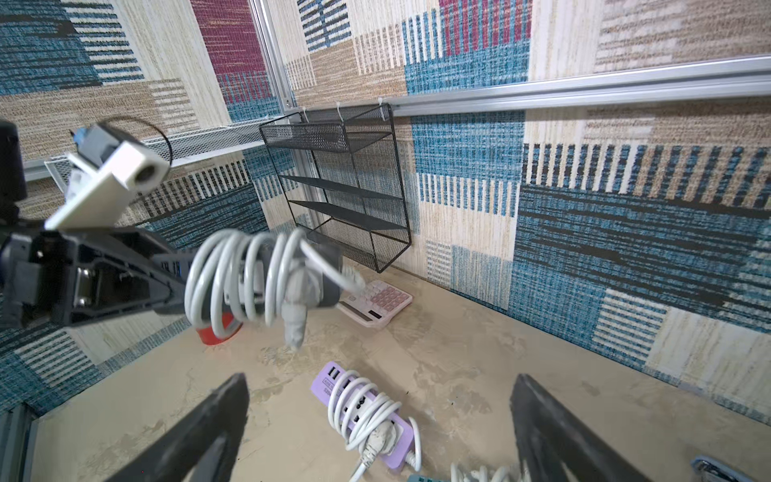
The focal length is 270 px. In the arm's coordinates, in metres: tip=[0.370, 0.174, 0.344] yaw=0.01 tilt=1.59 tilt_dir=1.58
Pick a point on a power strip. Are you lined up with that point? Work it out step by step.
Power strip: at (325, 382)
Going straight down, the gripper lands: below the image
Offset right in the image ≈ -0.124 m
Offset up in the image ≈ 0.213 m
Image right, in the arm's axes = (cos(yaw), sin(yaw)) = (cos(0.01), sin(0.01)) = (1.000, 0.010)
Image up, in the arm's axes = (-sin(yaw), cos(yaw)) = (-0.010, 1.000)
Move = offset right * image right + offset up * image up = -0.124 * (1.000, 0.010) + 0.213 * (-0.010, 1.000) = (-0.126, 0.212) m
Target = tip + move = (0.370, 0.174) + (-0.126, 0.212) = (0.244, 0.386) m
Length of the move = sqrt((-0.126)^2 + 0.212^2) = 0.247 m
Lined up (within 0.02 m)? 0.247 >= 0.02, so no
